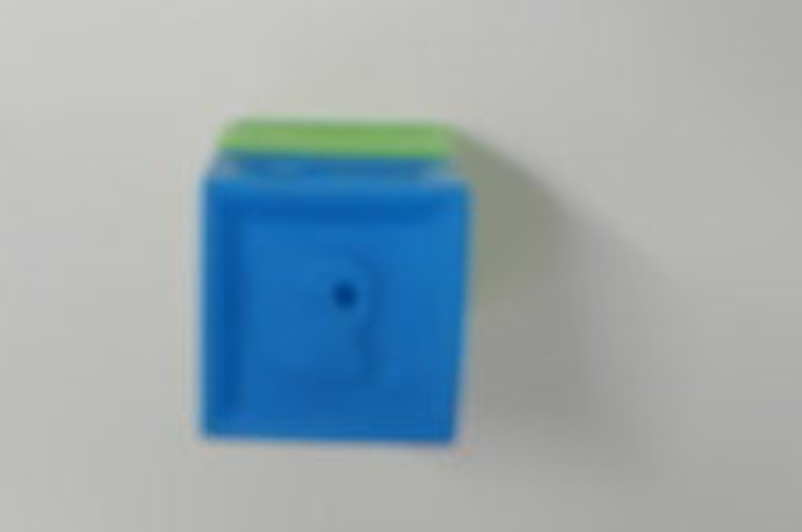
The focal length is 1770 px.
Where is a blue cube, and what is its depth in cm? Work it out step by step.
Pixel: (334, 218)
Edge pixels: (204, 281), (467, 281)
Size in pixels = 467 - 204 = 263 px
Real size: about 5.3 cm
Depth = focal length * real size / size in pixels = 1770 * 5.3 / 263 = 35.7 cm
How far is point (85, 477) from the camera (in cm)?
47.4
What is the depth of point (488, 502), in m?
0.475
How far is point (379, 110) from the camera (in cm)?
44.8
